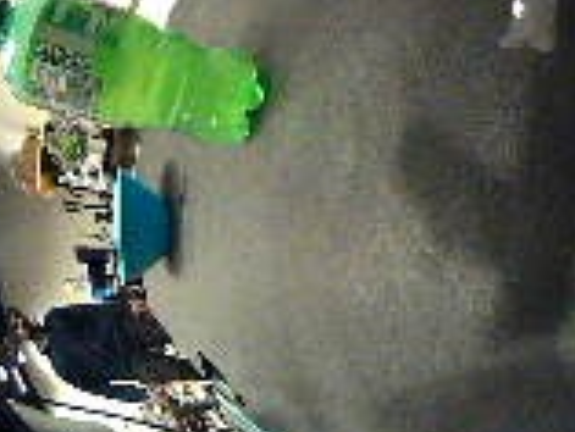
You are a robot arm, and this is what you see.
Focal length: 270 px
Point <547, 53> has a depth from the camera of 0.05 m.
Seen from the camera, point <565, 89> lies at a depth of 0.05 m.
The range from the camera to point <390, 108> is 0.11 m.
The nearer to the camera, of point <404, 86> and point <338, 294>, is point <404, 86>.
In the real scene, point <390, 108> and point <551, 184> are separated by 0.08 m, point to point.
